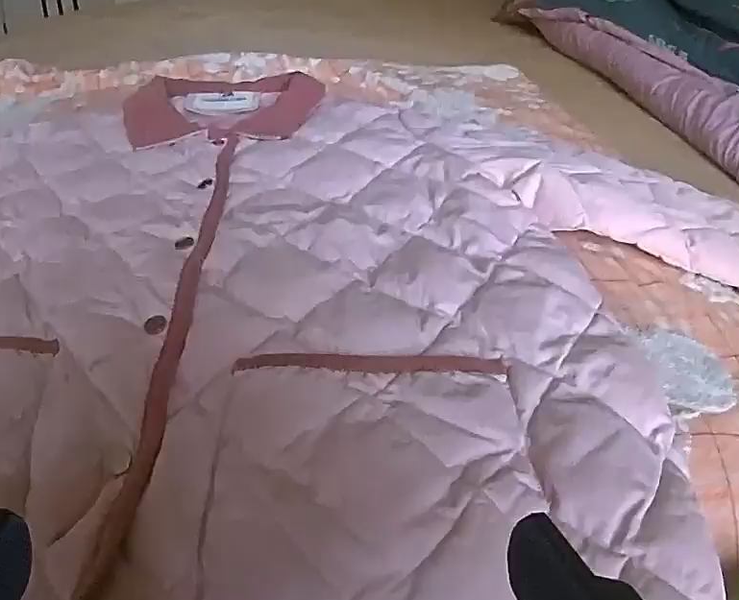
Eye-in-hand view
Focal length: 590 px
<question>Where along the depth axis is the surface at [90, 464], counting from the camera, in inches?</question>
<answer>Around 9.7 in.</answer>
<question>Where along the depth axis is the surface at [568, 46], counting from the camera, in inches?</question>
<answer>Around 43.3 in.</answer>
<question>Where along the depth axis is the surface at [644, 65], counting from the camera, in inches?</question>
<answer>Around 34.3 in.</answer>
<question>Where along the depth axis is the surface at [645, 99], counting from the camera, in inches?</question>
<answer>Around 34.4 in.</answer>
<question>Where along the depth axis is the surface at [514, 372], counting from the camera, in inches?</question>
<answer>Around 12.1 in.</answer>
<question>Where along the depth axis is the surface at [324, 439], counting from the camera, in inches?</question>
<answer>Around 10.3 in.</answer>
